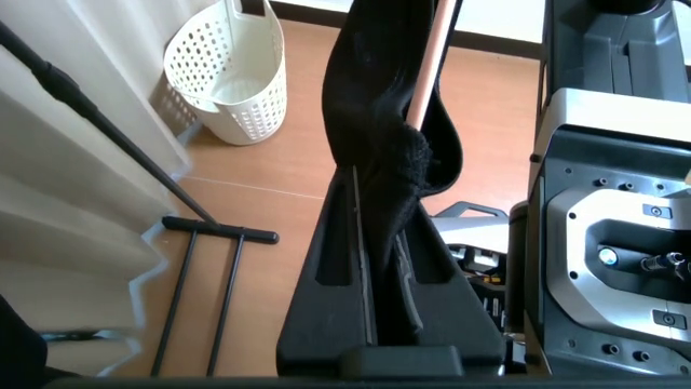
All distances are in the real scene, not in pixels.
The segment joining the spot at pixel (224, 105) and the spot at pixel (272, 282) has a length of 0.61 m.
The spot at pixel (603, 131) has a depth from the camera of 0.39 m.
As for the spot at pixel (256, 206) and the spot at pixel (224, 105), the farther away is the spot at pixel (256, 206).
The spot at pixel (236, 243) sits 1.27 m from the camera.
The spot at pixel (289, 52) is more remote from the camera than the spot at pixel (662, 220) by 1.24 m.
